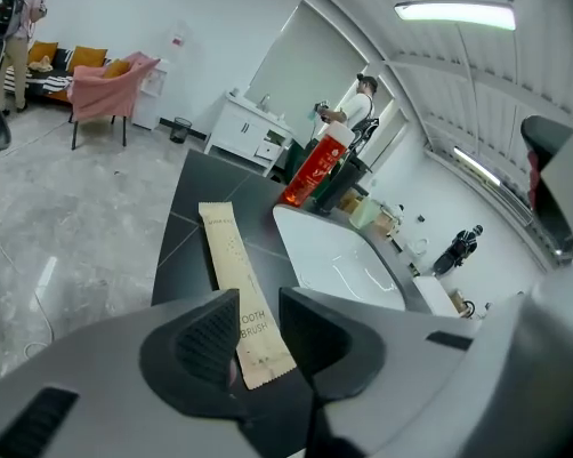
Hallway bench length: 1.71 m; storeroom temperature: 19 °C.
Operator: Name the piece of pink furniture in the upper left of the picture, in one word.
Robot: Chair
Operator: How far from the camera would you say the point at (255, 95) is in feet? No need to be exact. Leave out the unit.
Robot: 7
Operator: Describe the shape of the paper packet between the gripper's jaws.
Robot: It is a long, narrow, flat rectangle.
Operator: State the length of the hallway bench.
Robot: The hallway bench is 1.71 m long.
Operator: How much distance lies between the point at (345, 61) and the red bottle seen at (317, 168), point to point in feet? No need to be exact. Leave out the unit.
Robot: 10
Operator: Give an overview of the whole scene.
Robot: A black gripper is positioned around a beige paper packet on a dark tabletop, with a white tray and a red container nearby. Behind it is a bright room with a shiny grey floor, a pink chair, a white cabinet and a few people. Long lights run along the white ceiling.
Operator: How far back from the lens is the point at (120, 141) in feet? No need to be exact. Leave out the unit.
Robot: 4
